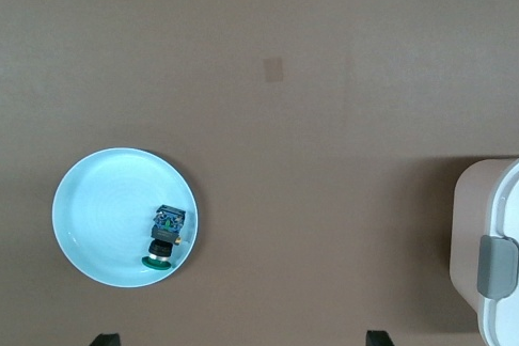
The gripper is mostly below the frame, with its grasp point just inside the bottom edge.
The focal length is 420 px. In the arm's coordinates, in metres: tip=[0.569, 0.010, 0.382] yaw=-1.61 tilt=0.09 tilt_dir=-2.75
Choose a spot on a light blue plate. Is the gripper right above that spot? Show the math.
Light blue plate: at (109, 199)
Going straight down, the gripper lands at: (253, 180)
Offset right in the picture ≈ -0.189 m
Offset up in the picture ≈ -0.018 m
Picture right, in the arm's axes = (cos(yaw), sin(yaw)) = (cos(-1.61), sin(-1.61)) = (-0.039, -0.999)
Picture up, in the arm's axes = (-sin(yaw), cos(yaw)) = (0.999, -0.039)
Move = offset right × picture right + offset up × picture up = -0.189 × (-0.039, -0.999) + (-0.018) × (0.999, -0.039) = (-0.011, 0.190) m
Goal = tip + move = (0.569, 0.010) + (-0.011, 0.190) = (0.558, 0.200) m
Distance to move = √((-0.011)² + 0.190²) = 0.190 m
Lined up (within 0.02 m)? 0.190 ≥ 0.02, so no
